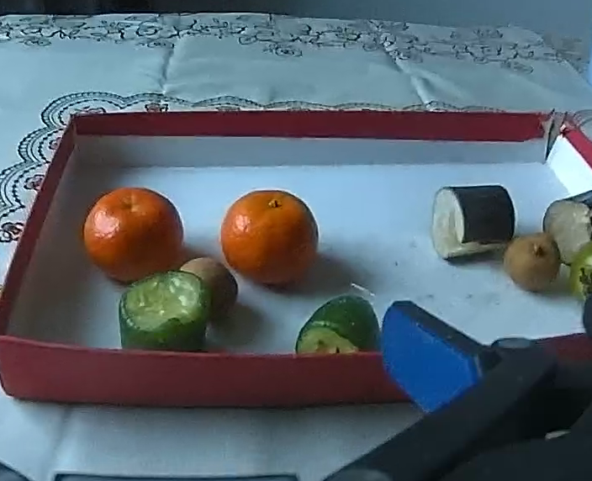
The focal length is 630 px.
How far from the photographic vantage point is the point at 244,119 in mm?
362

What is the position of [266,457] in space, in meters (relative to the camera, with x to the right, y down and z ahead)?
(-0.008, 0.077, 0.213)

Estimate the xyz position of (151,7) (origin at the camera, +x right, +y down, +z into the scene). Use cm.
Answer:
(-32.2, -53.1, 133.7)

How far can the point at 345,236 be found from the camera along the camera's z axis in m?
0.324

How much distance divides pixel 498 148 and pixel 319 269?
0.559 ft

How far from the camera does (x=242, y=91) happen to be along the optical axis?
0.481 meters

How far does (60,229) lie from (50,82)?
0.221m

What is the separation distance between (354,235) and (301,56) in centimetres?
27.9

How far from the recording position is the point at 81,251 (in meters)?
0.290

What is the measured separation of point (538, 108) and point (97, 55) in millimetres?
387

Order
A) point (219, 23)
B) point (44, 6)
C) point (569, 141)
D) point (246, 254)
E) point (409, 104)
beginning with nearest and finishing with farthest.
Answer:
point (246, 254) < point (569, 141) < point (409, 104) < point (219, 23) < point (44, 6)

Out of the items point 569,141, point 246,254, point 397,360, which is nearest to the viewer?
point 397,360

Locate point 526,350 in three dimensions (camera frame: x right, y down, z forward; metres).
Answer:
(0.040, 0.019, 0.101)

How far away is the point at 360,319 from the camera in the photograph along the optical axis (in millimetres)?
238

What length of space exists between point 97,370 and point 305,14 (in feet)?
3.891

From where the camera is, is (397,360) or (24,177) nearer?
(397,360)

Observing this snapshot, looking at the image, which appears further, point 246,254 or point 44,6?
point 44,6

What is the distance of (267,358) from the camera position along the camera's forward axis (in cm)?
20.7

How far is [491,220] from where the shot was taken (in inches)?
11.87

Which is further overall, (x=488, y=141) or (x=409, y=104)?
(x=409, y=104)

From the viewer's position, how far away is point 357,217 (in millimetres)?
340

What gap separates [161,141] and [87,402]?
182mm

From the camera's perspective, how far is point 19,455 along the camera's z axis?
0.644 feet
